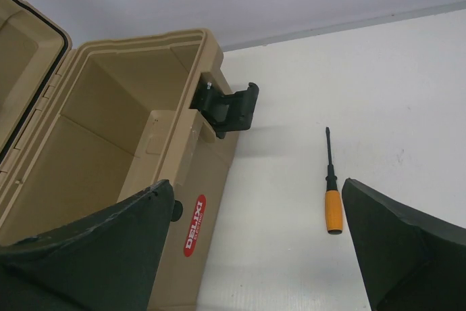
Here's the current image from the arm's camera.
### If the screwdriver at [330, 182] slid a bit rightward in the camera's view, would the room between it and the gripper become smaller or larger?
Larger

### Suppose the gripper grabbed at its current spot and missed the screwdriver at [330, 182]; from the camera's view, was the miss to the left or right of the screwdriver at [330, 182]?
Left

